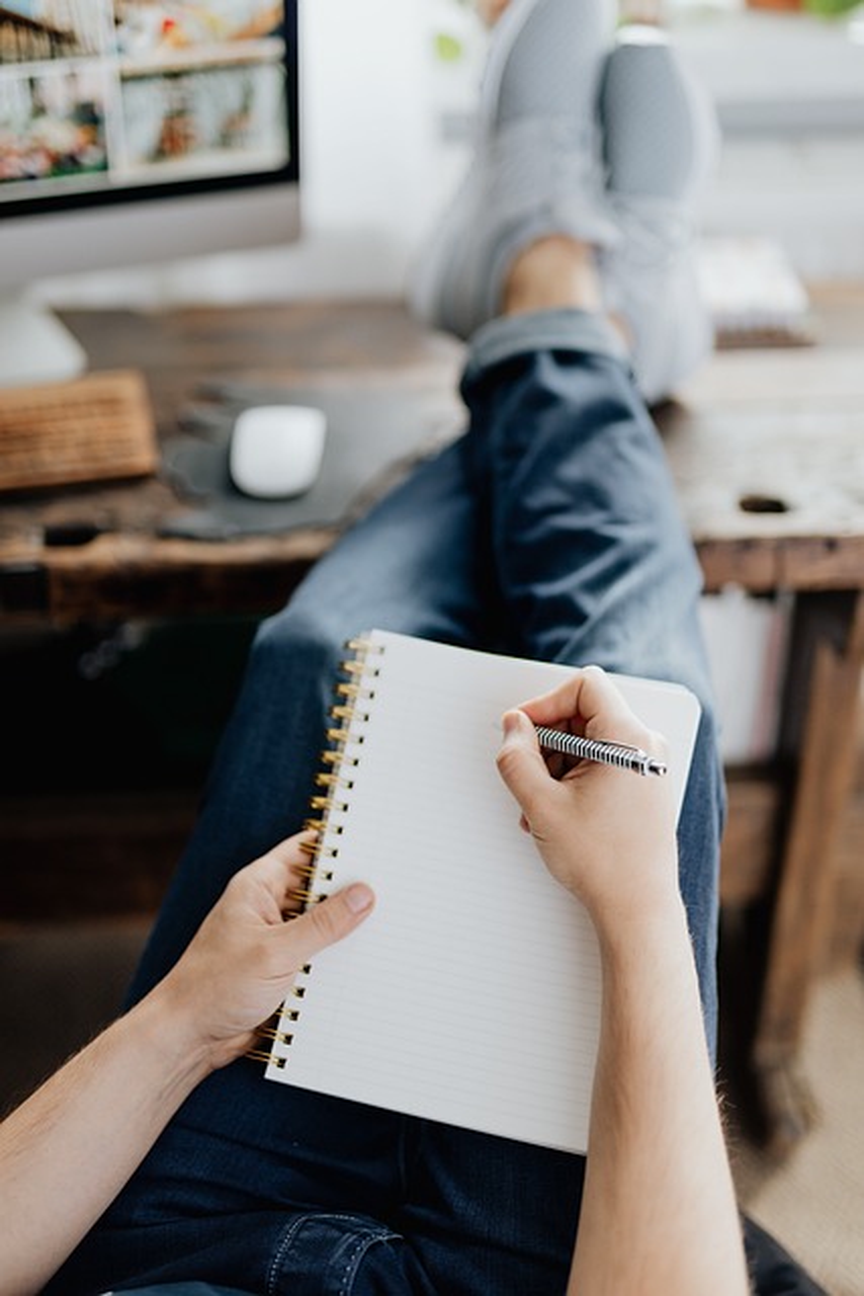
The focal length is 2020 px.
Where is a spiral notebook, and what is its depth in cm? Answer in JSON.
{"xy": [452, 906], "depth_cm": 89.4}
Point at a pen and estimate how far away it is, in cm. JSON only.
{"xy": [599, 750], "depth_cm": 83.6}
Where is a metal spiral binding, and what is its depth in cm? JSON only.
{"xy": [324, 819], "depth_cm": 90.6}
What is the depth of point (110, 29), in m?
1.150
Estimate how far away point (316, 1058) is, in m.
0.888
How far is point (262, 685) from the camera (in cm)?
97.5
